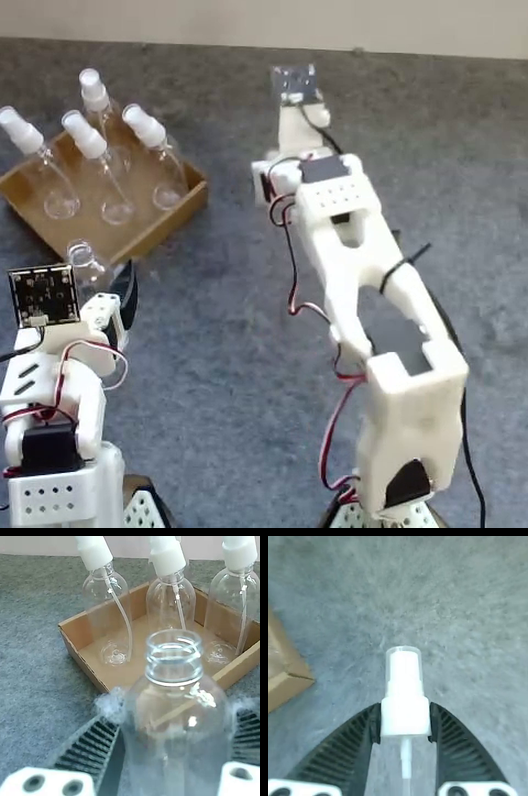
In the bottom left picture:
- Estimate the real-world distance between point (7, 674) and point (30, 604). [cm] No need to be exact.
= 14
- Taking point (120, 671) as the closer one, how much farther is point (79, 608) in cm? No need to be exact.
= 9
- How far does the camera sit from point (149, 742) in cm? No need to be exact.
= 11
